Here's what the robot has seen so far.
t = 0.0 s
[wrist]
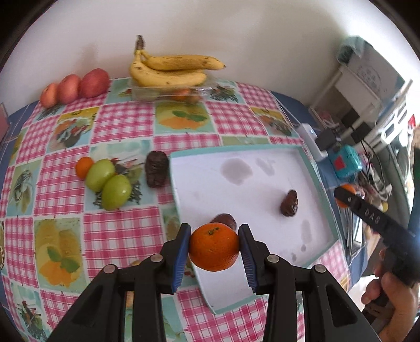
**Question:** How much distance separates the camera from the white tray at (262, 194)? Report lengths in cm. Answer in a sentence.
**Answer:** The white tray at (262, 194) sits about 27.2 centimetres away.

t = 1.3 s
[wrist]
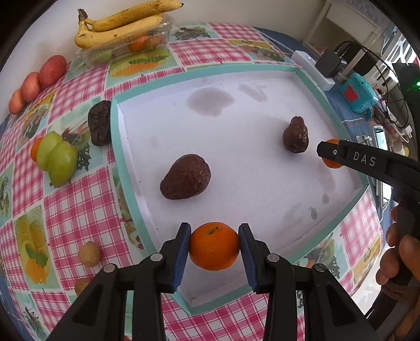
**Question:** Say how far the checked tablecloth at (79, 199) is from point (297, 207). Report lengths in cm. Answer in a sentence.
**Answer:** It's about 24.6 centimetres.

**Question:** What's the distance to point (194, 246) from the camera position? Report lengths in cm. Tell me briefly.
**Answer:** Approximately 9.8 centimetres.

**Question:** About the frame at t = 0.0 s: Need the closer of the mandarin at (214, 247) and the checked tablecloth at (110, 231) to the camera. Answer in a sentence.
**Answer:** The mandarin is the nearer one.

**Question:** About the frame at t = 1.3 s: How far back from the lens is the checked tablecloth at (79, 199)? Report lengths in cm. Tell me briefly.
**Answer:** Looks like 13.4 centimetres.

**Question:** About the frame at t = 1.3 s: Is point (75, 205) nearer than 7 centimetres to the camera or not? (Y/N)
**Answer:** N

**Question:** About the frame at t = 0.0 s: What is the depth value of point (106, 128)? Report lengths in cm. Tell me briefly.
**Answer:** Maybe 24.2 centimetres.

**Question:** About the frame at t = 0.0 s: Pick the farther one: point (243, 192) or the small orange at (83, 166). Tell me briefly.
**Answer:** Probably point (243, 192).

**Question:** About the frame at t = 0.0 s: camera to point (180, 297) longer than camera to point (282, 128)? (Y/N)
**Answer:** N

